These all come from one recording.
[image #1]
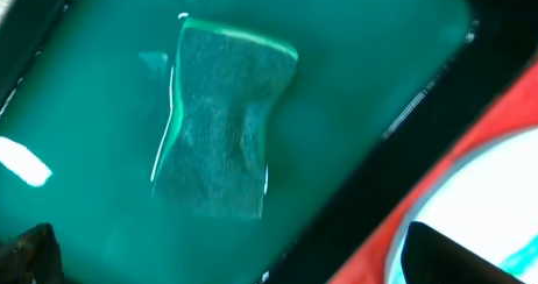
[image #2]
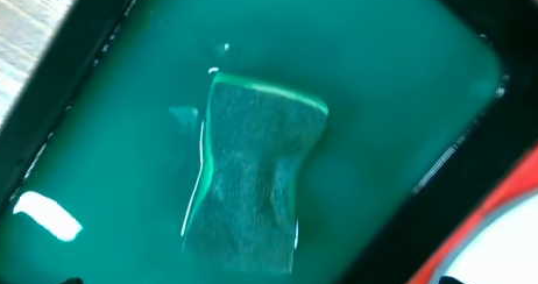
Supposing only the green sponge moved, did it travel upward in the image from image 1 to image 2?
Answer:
No.
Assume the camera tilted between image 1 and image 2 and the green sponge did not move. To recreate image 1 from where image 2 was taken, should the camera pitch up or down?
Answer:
Down.
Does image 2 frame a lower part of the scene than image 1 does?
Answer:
No.
